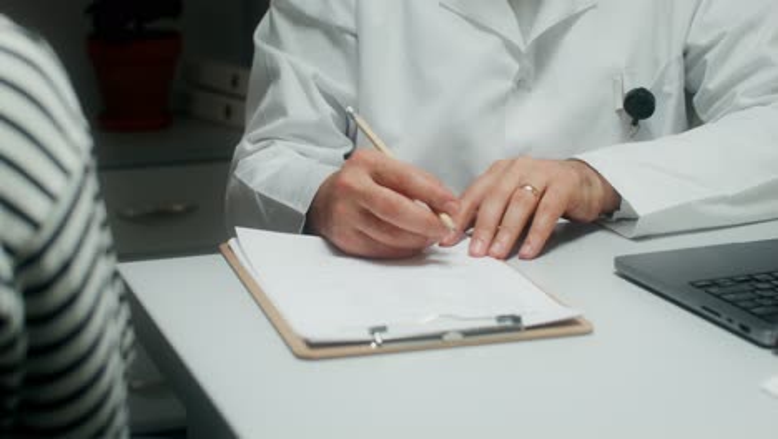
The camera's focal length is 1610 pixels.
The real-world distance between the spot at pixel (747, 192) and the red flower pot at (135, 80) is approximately 1.258 meters.
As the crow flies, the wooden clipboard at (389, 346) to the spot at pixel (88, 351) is 0.331 meters.
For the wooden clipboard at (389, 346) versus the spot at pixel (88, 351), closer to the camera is the spot at pixel (88, 351).
